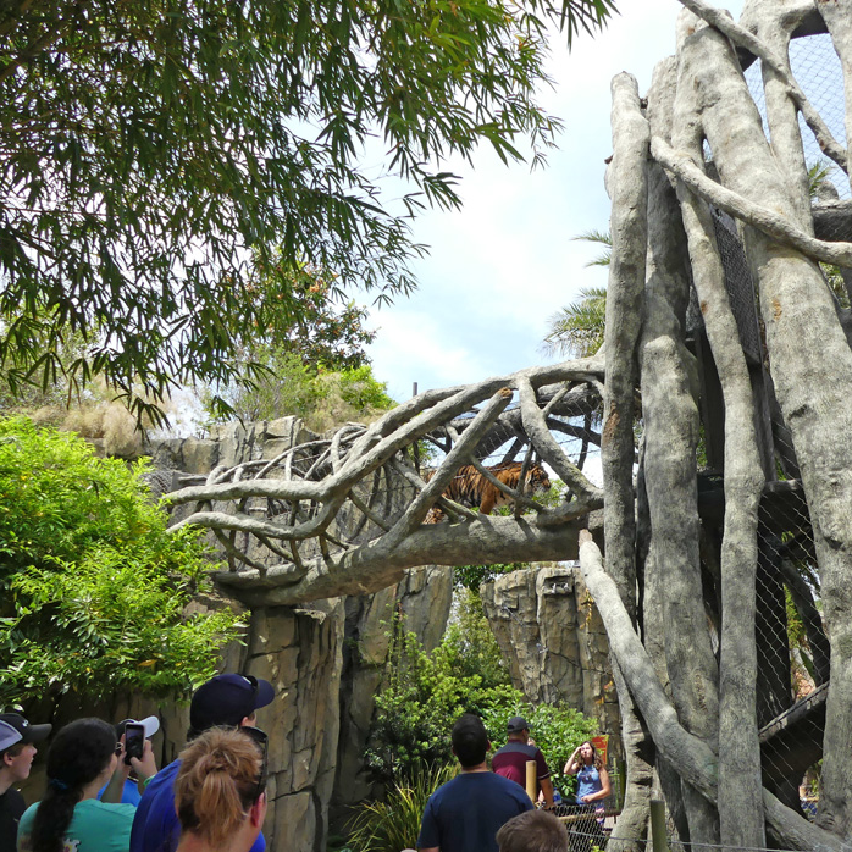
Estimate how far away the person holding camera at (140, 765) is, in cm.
295.1
